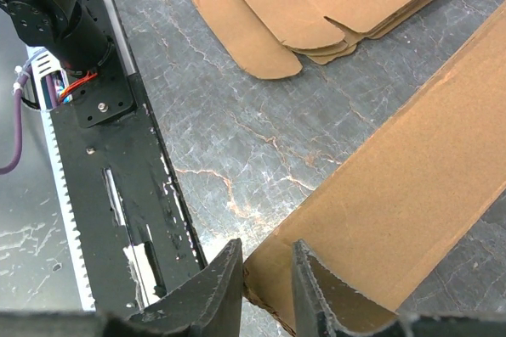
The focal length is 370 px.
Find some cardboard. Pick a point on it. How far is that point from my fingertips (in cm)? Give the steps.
Where the fingertips would meet: pixel (267, 246), depth: about 15.0 cm
Cardboard: pixel (386, 216), depth: about 15.4 cm
Forward = object depth - fingertip depth = 15.4 - 15.0 = 0.4 cm
Right of the fingertips: about 5.0 cm
Down from the fingertips: about -1.2 cm
Total distance = sqrt(forward^2 + right^2 + down^2) = sqrt(0.4^2 + 5.0^2 + (-1.2)^2) = 5.2 cm
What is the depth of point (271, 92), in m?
0.406
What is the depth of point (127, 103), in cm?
42.1
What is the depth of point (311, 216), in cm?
15.4
